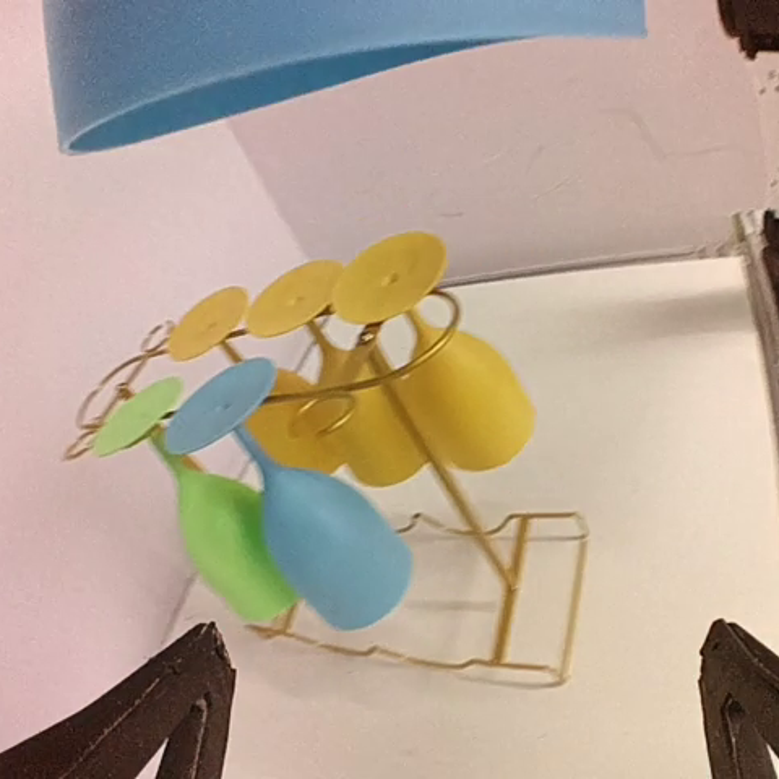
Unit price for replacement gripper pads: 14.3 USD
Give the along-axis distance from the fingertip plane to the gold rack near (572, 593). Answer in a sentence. Only counting the approach direction, the gold rack near (572, 593) is forward of the fingertip plane by 11.6 inches.
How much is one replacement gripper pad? 14.3 USD
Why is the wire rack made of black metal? It's gold, not black.
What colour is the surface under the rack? The surface under the rack is white.
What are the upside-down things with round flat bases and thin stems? They are plastic-looking stemmed wine glasses.
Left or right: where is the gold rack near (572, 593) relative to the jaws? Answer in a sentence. Relative to my fingers, the gold rack near (572, 593) is on my right.
